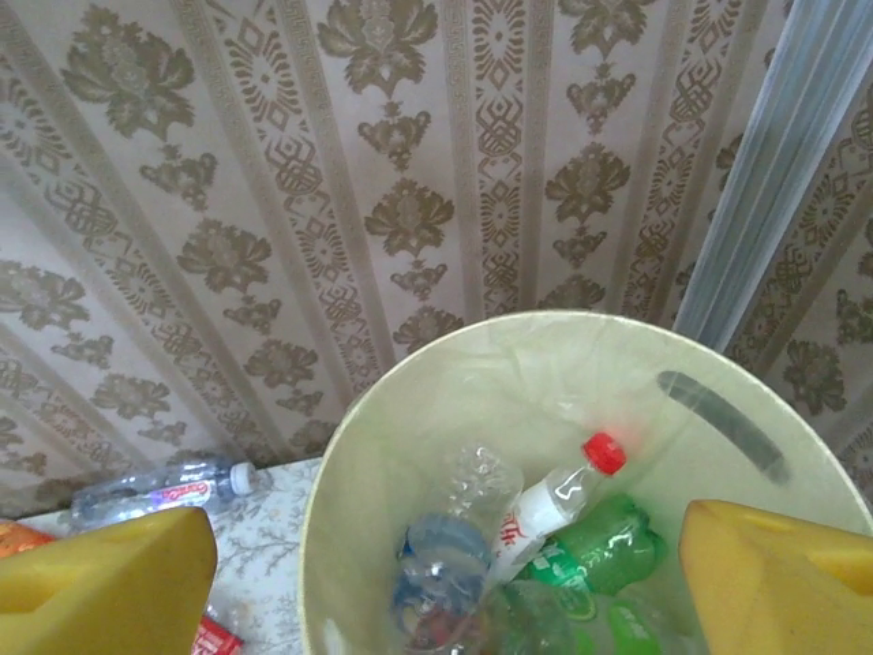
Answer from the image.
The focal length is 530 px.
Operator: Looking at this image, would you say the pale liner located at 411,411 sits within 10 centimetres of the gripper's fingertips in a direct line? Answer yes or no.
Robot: No.
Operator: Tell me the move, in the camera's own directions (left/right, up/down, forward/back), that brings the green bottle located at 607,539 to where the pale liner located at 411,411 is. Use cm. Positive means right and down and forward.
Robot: -14.7, -11.2, -8.1
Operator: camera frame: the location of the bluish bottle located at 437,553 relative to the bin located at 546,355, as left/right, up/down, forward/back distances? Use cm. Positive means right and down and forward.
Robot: -7.2, +14.1, +2.5
